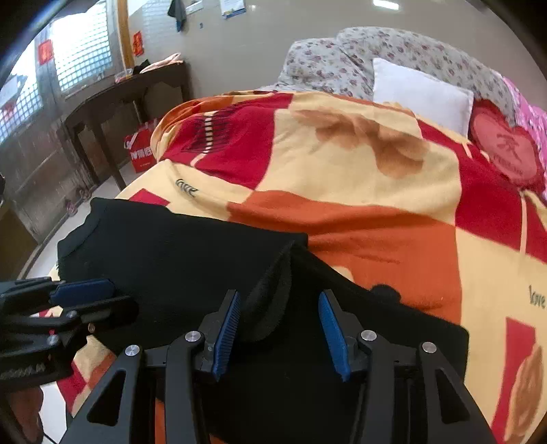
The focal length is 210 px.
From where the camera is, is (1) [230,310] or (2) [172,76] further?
(2) [172,76]

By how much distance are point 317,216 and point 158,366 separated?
17.1 cm

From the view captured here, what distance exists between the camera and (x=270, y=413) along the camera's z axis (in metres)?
0.096

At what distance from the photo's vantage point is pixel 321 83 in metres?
0.667

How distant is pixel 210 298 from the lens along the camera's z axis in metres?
0.144

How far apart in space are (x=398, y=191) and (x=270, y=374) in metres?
0.217

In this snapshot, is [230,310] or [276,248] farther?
[276,248]

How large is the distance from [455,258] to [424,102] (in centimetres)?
61.7

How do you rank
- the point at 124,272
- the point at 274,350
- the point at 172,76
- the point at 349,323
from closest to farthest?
1. the point at 349,323
2. the point at 274,350
3. the point at 124,272
4. the point at 172,76

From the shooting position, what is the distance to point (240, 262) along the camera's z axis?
16.0 centimetres

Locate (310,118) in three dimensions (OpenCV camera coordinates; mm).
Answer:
(48, -165, 243)

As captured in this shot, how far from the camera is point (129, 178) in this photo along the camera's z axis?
4.562 ft

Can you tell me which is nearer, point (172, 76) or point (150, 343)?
point (150, 343)

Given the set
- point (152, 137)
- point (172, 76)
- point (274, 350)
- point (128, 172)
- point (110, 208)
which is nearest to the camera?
point (274, 350)

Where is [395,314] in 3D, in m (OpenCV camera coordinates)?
(0.080, 0.048, 0.118)

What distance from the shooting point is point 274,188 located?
235 millimetres

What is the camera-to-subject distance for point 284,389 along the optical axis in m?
0.106

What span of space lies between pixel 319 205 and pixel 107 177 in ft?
7.311

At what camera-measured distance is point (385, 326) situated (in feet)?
0.386

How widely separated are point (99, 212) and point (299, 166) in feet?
0.879

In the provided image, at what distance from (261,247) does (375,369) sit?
4.93 inches

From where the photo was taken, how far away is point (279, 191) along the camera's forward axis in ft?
0.751

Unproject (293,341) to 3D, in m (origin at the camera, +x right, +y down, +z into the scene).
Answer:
(0.011, 0.063, 0.123)
